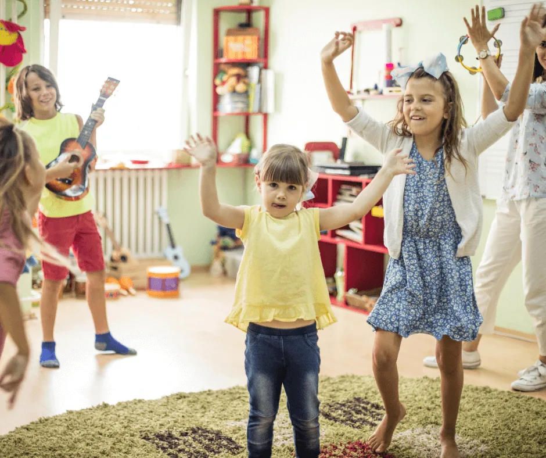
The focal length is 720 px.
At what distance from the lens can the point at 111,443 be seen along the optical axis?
236cm

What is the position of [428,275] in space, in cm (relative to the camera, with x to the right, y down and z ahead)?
(47, 14, 216)

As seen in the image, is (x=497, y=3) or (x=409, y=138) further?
(x=497, y=3)

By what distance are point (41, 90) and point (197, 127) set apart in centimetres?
239

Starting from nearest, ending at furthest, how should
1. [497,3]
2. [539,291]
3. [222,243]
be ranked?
[539,291]
[497,3]
[222,243]

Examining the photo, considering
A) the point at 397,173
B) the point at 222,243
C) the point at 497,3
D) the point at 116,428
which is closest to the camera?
the point at 397,173

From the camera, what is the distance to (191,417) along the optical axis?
2.63 metres

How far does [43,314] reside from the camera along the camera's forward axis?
129 inches

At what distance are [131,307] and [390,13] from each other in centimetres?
241

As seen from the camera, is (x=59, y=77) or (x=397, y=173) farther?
(x=59, y=77)

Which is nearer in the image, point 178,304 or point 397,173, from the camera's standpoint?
point 397,173

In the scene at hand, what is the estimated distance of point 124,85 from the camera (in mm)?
5270

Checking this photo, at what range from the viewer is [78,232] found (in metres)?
3.25

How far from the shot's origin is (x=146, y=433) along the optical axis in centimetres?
247

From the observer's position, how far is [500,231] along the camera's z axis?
310cm

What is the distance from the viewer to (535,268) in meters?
2.94

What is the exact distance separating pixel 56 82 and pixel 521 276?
2.55m

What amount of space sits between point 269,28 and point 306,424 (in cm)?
401

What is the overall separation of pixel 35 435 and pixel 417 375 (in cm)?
161

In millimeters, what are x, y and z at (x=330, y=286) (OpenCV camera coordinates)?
(383, 379, 4754)

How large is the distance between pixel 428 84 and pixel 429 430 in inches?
47.4

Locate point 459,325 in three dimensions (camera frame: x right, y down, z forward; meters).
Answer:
(0.55, 0.29, 2.12)

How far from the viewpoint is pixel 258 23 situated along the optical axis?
5.45 metres
